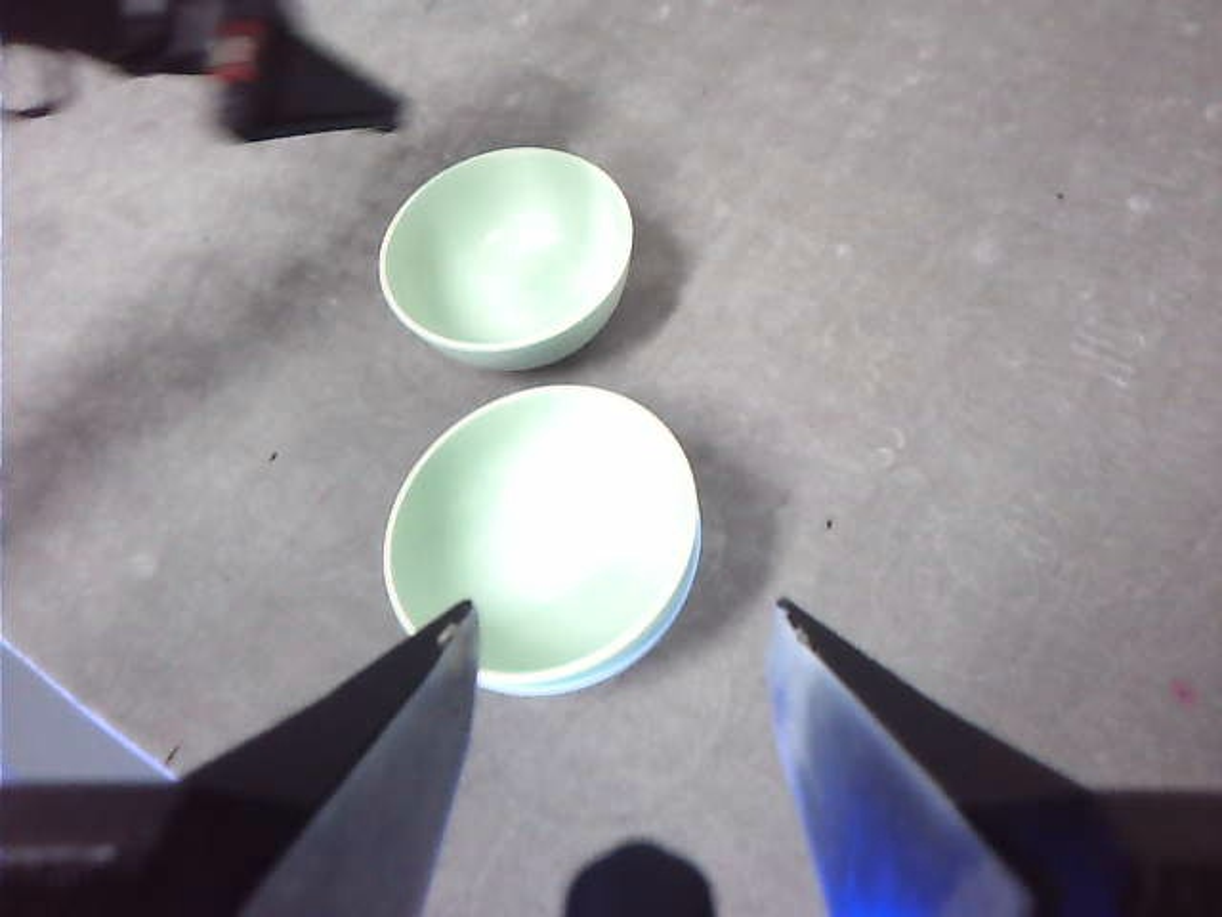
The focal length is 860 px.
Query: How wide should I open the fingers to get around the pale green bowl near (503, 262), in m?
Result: roughly 0.131 m
